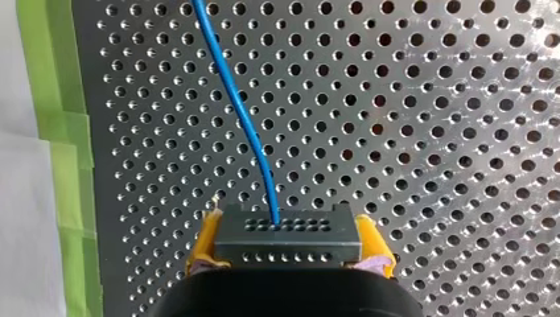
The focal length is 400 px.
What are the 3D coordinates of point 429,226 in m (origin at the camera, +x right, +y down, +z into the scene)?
(0.110, 0.042, 0.296)

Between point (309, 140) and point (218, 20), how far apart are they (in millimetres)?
109

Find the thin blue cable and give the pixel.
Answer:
[241, 111]

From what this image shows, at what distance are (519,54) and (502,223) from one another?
0.12 m

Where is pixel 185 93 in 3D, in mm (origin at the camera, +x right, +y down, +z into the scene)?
(-74, -59, 306)

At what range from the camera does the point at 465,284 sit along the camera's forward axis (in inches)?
11.96

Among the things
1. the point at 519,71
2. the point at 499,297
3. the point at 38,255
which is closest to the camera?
the point at 519,71

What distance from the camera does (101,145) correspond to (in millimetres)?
335

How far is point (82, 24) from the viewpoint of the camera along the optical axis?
307 mm

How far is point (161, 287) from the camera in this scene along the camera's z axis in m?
0.36

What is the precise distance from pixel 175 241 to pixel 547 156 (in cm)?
29.1

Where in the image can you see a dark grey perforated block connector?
(287, 234)

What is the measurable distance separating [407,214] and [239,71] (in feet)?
0.54

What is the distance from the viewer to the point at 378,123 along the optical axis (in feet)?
0.93

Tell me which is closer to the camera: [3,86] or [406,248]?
[406,248]

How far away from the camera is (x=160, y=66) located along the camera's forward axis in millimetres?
304

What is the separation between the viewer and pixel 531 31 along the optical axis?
9.72 inches

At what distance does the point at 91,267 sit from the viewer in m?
0.38

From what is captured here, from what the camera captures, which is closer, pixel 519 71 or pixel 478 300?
pixel 519 71
